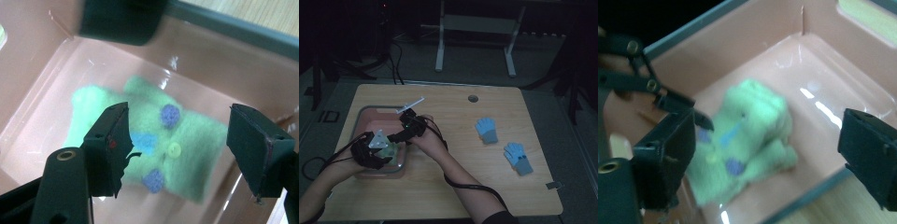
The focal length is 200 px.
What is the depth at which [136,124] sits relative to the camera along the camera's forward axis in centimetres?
14.4

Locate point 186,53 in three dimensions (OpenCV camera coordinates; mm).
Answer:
(28, -44, 151)

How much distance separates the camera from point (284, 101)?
12.8cm

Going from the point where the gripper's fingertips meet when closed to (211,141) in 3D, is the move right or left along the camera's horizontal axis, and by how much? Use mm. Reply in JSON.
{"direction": "right", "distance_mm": 25}

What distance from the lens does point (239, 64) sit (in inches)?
5.02

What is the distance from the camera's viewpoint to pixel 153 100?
147 mm

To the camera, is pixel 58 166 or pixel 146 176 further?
pixel 146 176

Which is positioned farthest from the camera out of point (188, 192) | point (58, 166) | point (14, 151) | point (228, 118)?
point (14, 151)

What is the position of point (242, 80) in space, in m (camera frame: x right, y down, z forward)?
(0.067, -0.022, 0.141)

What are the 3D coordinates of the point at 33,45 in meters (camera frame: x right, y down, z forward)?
(-0.121, -0.070, 0.218)

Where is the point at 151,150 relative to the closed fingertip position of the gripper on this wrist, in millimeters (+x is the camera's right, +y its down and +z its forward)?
(-15, 20, 29)

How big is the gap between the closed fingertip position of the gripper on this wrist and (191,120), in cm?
2.9

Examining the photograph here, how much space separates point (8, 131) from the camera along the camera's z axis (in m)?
0.230

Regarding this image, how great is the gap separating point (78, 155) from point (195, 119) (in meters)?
0.089

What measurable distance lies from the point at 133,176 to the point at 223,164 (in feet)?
0.240

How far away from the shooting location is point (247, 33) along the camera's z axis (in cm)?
10.1

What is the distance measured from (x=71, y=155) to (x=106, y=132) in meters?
0.015

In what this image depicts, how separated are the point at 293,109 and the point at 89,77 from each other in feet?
0.618

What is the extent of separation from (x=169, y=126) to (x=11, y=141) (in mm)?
185

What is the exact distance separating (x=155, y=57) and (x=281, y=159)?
14.1cm

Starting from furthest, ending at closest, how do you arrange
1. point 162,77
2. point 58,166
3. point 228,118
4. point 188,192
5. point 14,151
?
point 14,151
point 162,77
point 228,118
point 188,192
point 58,166

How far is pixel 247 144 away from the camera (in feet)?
0.273

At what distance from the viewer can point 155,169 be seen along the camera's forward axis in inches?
5.54

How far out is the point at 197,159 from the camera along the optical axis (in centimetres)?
13.5

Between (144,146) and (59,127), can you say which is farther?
(59,127)

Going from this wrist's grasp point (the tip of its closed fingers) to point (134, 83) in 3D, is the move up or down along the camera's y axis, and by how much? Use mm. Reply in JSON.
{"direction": "up", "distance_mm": 29}

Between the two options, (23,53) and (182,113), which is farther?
(23,53)
